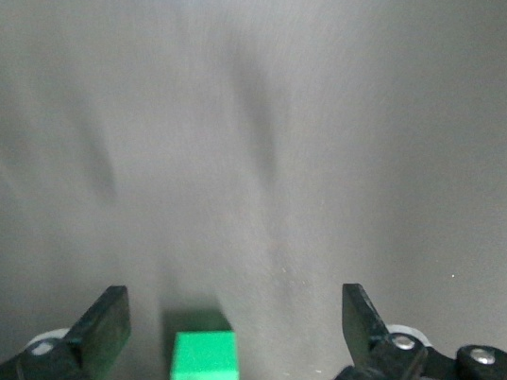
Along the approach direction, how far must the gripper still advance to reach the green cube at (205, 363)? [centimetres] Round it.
Looks like 4 centimetres.
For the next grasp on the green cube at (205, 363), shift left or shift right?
The answer is left.
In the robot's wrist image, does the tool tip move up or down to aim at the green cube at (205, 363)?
Move the hand down.
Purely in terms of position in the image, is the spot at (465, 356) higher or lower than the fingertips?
In the image, the spot at (465, 356) appears lower than the fingertips.
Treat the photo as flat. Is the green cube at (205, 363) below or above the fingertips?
The green cube at (205, 363) appears below the fingertips in the photo.
